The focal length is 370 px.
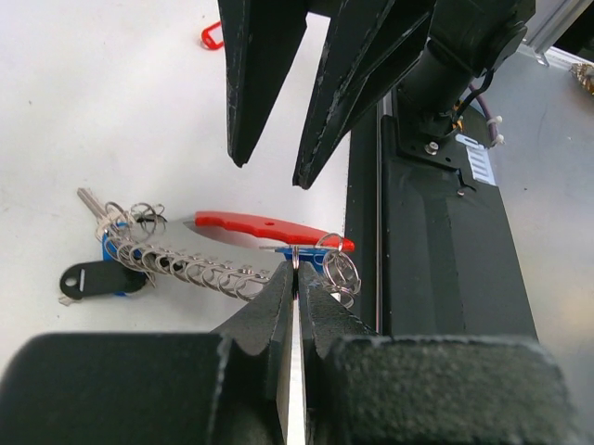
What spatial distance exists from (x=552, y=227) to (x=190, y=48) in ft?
1.36

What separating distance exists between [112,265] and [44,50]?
22.2 cm

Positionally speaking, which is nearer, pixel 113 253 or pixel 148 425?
pixel 148 425

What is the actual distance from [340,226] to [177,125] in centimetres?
16.0

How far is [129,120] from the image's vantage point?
0.29 metres

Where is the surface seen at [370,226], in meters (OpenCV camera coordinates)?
(0.061, -0.001, 0.313)

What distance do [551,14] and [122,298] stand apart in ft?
2.49

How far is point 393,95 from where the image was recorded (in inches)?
15.96

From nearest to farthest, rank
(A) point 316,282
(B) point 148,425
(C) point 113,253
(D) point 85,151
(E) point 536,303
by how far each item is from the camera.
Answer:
(B) point 148,425, (A) point 316,282, (C) point 113,253, (D) point 85,151, (E) point 536,303

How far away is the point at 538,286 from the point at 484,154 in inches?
6.39

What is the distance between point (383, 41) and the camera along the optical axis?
133 millimetres

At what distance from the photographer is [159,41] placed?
0.36m

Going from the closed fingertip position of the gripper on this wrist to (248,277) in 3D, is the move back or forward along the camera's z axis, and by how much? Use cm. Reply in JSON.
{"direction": "forward", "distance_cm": 2.7}

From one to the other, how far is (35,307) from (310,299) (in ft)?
0.60

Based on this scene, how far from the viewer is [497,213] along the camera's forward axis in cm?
35.7

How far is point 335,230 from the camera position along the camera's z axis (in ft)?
0.96

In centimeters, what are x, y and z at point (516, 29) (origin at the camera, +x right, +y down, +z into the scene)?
(18.4, -16.8, 30.4)

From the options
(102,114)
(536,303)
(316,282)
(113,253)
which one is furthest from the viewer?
(536,303)

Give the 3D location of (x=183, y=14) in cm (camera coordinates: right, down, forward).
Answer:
(-12.6, -23.4, 39.4)

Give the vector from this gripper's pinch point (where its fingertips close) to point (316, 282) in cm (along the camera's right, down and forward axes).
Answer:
(0.7, 0.0, -3.1)

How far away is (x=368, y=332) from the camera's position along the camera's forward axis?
81 mm

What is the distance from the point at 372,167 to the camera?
0.35m

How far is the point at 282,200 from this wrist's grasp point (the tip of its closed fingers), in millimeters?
150

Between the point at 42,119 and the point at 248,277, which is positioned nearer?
the point at 248,277

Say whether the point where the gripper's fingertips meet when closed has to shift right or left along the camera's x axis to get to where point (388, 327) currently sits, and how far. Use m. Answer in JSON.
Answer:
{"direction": "right", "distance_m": 0.065}

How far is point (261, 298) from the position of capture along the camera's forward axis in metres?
0.10
